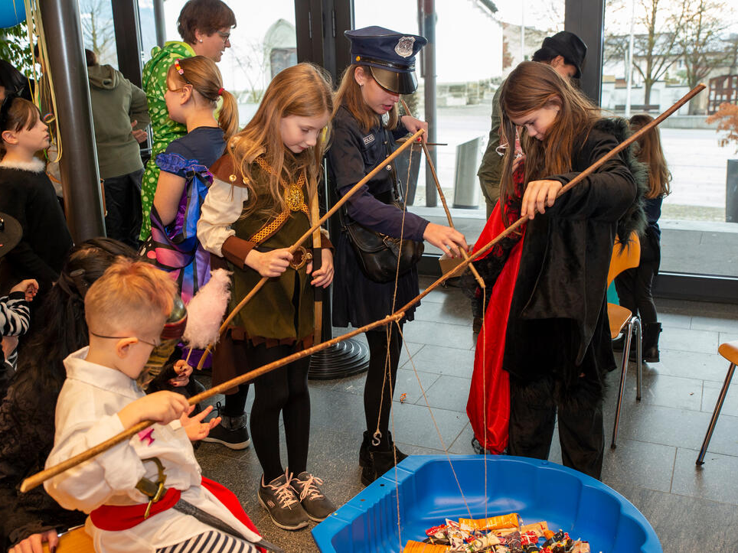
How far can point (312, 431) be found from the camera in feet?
9.04

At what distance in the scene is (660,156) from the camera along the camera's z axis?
10.6 feet

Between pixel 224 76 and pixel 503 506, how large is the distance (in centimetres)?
378

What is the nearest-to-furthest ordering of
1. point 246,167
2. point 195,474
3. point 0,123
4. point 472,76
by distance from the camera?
point 195,474, point 246,167, point 0,123, point 472,76

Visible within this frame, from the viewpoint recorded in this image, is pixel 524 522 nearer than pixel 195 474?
No

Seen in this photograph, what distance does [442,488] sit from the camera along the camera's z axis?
2.10 metres

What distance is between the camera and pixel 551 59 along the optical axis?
3.32m

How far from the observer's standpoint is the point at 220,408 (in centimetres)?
275

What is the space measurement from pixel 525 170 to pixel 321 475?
4.14 feet

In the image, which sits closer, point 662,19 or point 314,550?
point 314,550

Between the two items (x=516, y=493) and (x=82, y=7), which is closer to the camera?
(x=516, y=493)

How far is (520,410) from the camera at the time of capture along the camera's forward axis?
2.14m

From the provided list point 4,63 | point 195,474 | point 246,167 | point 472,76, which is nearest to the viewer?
point 195,474

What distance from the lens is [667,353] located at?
11.3ft

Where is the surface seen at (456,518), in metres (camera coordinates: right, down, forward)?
(0.26, 0.72, 2.05)

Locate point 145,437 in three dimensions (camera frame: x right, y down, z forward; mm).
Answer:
(-419, 301, 1290)

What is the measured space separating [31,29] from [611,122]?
76.7 inches

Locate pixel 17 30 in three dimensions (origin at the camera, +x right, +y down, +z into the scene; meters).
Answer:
(-2.19, -1.53, 4.28)

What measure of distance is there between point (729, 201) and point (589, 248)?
285 cm

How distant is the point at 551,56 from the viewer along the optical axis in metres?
3.32

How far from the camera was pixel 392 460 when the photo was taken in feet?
7.87

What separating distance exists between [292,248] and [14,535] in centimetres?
93

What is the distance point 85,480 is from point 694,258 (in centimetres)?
410
